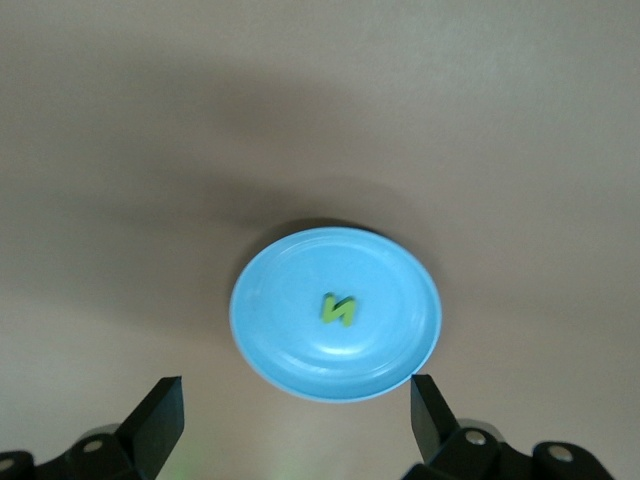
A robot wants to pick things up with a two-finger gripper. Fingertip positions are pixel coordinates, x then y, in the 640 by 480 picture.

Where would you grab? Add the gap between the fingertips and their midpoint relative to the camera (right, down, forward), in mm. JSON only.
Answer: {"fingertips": [[311, 302], [363, 311]], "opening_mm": 52, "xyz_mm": [15, 64, 382]}

